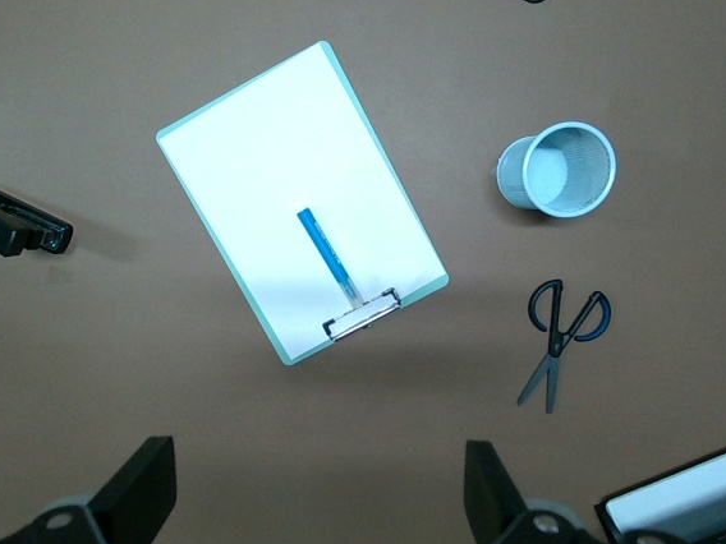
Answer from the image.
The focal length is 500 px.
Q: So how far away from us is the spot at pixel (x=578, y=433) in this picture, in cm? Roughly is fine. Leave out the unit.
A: 61
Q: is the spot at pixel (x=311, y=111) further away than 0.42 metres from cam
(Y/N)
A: Y
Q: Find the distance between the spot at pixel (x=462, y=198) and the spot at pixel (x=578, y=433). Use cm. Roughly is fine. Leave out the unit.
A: 32
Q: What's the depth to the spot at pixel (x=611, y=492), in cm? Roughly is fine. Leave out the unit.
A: 62
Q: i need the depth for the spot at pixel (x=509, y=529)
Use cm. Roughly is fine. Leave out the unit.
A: 11
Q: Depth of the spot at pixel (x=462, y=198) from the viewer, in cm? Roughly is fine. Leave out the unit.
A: 57
